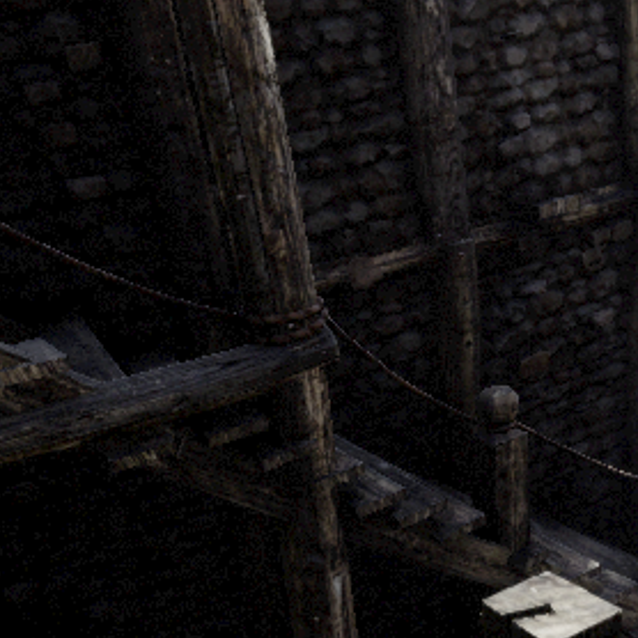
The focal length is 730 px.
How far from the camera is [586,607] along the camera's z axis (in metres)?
2.23

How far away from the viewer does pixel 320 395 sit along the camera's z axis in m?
4.37

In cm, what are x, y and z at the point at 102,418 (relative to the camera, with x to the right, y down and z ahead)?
(-116, 54, 375)

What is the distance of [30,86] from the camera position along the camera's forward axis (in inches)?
218

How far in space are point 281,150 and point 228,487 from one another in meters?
1.87

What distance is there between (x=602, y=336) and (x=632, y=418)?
121 centimetres

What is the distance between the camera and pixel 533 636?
6.97 ft

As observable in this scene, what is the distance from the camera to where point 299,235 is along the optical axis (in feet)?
13.8

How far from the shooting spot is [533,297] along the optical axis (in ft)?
26.0

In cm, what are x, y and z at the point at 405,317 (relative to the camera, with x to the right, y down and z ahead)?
(77, 6, 724)

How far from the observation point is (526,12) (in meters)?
7.48

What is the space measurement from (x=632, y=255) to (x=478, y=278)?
1.96 m

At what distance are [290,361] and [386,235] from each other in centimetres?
306

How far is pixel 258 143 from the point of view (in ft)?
13.3

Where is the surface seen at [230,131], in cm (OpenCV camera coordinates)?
(-48, -91, 402)

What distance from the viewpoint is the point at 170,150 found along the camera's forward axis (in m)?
5.98

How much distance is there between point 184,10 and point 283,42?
104 inches
